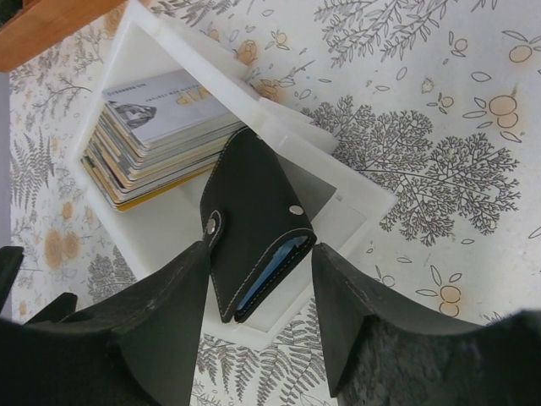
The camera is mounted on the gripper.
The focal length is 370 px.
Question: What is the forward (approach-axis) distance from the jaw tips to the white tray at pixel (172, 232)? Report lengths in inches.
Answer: Roughly 2.4 in

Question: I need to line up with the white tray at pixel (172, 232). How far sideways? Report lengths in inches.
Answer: 2.3 in to the left

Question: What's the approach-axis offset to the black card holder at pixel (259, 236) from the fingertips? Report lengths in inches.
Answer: Roughly 1.0 in

